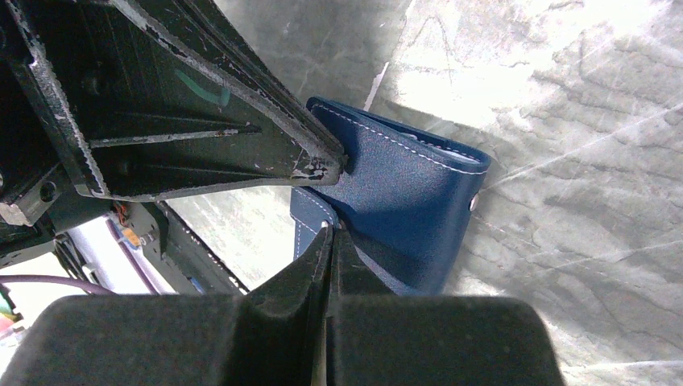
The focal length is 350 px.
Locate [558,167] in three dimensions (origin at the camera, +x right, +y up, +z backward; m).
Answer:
(0.065, 0.007, -0.106)

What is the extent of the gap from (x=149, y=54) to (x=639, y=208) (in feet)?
0.481

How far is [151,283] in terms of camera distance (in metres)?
0.438

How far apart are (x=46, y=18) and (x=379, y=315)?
10.5 centimetres

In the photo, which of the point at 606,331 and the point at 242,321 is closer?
the point at 242,321

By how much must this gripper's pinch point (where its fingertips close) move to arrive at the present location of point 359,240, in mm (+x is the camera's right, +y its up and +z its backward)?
(11, -3, -1)

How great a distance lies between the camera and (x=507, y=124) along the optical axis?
0.362 feet

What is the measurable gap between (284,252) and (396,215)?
11.3 centimetres

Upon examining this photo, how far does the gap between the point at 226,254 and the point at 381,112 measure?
19.8cm

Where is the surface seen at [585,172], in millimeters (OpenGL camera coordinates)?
(70, 6, -102)

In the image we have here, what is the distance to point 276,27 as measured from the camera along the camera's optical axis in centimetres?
15.1

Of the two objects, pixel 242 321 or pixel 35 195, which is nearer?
pixel 242 321

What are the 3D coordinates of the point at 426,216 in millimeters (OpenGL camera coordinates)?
(28, -9, -125)

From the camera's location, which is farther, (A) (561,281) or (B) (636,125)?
(A) (561,281)

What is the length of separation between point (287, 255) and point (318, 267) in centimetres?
13.2

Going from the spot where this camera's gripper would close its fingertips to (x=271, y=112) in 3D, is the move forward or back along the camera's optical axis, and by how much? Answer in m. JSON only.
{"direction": "back", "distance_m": 0.038}

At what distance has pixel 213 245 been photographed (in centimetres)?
28.9

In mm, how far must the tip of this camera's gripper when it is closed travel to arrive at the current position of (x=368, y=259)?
18

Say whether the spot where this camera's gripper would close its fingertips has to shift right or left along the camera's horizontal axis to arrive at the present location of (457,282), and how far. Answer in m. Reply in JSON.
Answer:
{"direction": "right", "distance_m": 0.053}

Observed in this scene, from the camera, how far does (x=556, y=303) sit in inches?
4.93

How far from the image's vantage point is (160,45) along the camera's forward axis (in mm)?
98

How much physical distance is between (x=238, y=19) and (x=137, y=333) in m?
0.166

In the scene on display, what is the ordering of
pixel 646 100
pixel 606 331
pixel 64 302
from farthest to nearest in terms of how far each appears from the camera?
pixel 606 331, pixel 646 100, pixel 64 302

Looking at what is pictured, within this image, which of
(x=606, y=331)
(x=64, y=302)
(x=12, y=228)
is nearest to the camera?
(x=64, y=302)

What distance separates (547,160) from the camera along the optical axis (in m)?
0.108

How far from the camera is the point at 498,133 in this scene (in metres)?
0.113

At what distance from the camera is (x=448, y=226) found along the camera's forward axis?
0.122 m
